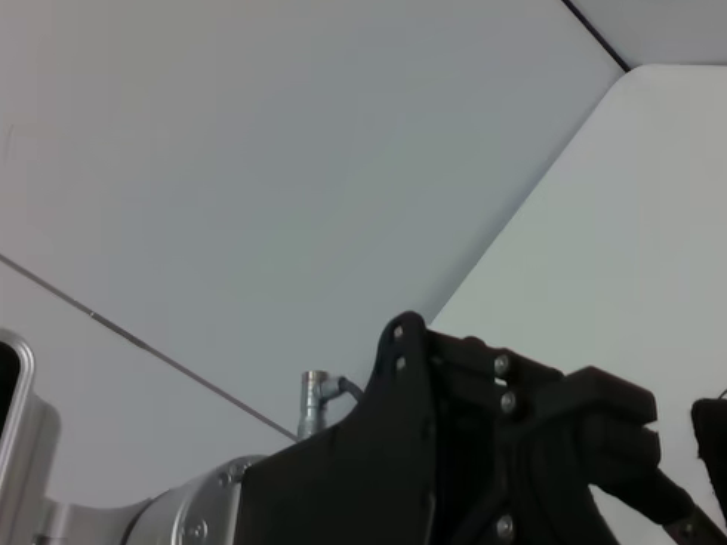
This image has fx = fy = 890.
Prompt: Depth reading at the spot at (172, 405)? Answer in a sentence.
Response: Looking through the camera, the spot at (172, 405) is about 0.682 meters away.

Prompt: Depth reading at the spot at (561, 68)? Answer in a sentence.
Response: Looking through the camera, the spot at (561, 68) is about 0.713 meters away.

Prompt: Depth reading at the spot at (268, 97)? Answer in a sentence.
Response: Looking through the camera, the spot at (268, 97) is about 0.651 meters away.

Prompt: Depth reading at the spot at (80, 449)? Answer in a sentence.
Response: Looking through the camera, the spot at (80, 449) is about 0.666 meters away.

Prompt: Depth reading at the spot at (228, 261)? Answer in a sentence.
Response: Looking through the camera, the spot at (228, 261) is about 0.669 meters away.

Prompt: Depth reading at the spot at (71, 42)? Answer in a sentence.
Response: Looking through the camera, the spot at (71, 42) is about 0.604 meters away.

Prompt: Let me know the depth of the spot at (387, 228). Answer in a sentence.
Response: The depth of the spot at (387, 228) is 0.702 meters.

